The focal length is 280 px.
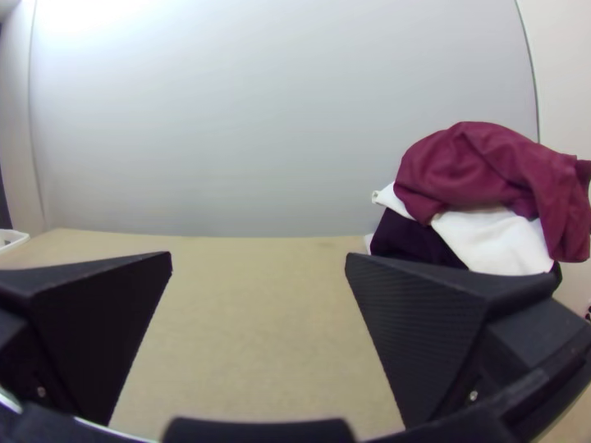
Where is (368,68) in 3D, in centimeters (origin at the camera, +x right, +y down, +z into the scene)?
(17.8, -34.0, 56.0)

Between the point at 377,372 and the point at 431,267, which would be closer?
the point at 431,267

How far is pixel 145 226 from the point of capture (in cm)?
79.8

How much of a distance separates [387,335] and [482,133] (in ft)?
1.015

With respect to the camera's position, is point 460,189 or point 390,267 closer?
point 390,267

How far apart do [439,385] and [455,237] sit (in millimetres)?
276

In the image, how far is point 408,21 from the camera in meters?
0.501

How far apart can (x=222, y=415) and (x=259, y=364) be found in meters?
0.071

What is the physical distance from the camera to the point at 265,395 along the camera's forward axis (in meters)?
0.216

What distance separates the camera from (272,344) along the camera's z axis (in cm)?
28.5

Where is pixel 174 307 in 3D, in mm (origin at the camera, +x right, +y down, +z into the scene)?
(-163, 123, 353)

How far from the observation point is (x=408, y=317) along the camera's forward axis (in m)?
0.072

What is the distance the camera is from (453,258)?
0.311 m

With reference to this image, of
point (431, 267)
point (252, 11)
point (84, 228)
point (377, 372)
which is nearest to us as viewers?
point (431, 267)

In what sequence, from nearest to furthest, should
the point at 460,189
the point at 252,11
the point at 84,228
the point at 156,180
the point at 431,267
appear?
1. the point at 431,267
2. the point at 460,189
3. the point at 252,11
4. the point at 156,180
5. the point at 84,228

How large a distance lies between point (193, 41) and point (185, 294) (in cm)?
63.0

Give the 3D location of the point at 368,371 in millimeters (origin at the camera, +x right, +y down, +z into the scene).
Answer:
(72, 142, 234)

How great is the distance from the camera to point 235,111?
64.3 centimetres

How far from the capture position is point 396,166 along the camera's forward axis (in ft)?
2.043

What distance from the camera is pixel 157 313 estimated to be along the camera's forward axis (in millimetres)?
334

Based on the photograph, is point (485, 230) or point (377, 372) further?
point (485, 230)

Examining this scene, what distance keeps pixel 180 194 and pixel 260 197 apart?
0.235 metres

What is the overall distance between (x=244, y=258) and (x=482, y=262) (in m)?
0.386
